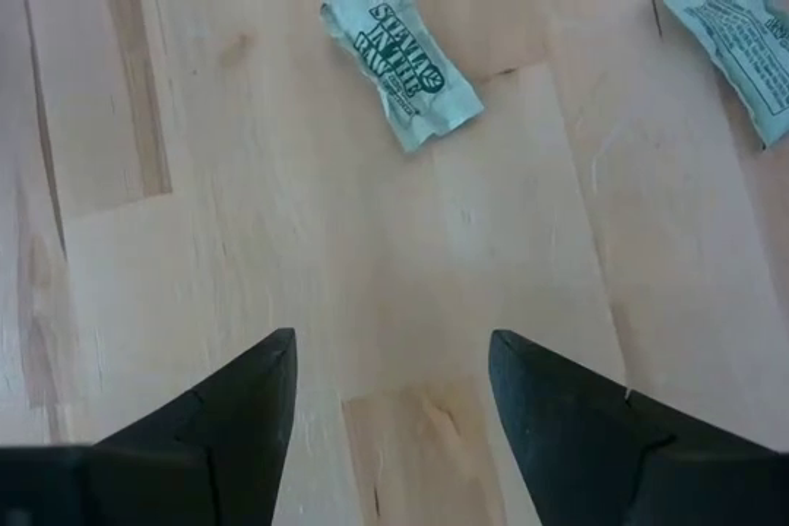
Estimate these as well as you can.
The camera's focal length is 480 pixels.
The alignment correction needed for the loose sachets in the end effector's frame is 0.5 centimeters right and 6.2 centimeters up.
The gripper's remaining advance to be level with the loose sachets is 6.3 centimeters.
